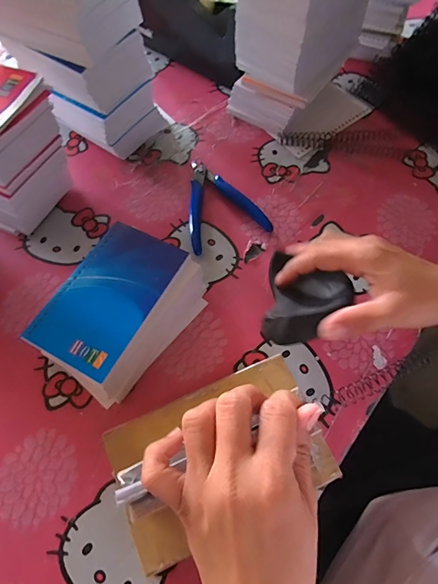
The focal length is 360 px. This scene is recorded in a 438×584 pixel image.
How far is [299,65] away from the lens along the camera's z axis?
0.36 m

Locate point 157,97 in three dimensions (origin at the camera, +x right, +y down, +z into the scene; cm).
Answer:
(-8.3, -26.0, 48.4)

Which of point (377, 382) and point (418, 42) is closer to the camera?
point (377, 382)

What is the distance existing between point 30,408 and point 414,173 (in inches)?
18.45

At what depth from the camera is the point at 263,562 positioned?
17.1 cm

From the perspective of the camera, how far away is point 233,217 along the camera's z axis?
1.293 ft

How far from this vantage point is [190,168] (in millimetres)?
425

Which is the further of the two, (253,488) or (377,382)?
(377,382)

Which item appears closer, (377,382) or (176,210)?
(377,382)

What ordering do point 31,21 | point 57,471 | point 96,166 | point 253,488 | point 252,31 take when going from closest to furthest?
point 253,488 < point 57,471 < point 31,21 < point 252,31 < point 96,166

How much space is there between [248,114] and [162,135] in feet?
0.36

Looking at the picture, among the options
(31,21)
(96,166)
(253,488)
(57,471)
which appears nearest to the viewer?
(253,488)

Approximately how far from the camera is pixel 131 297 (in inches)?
11.80

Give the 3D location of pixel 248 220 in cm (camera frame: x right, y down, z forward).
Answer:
(3.2, -7.8, 39.1)

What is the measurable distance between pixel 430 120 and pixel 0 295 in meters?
0.53

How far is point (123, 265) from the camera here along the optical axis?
317mm

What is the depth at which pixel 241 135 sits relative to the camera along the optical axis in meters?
0.45

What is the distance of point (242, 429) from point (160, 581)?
6.38 inches

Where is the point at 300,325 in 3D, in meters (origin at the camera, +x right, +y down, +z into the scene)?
(0.056, 0.023, 0.251)

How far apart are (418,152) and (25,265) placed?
46.1 cm

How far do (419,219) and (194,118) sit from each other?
0.30 metres

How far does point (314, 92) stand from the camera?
40.2 centimetres

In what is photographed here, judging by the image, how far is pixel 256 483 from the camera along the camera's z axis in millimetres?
174
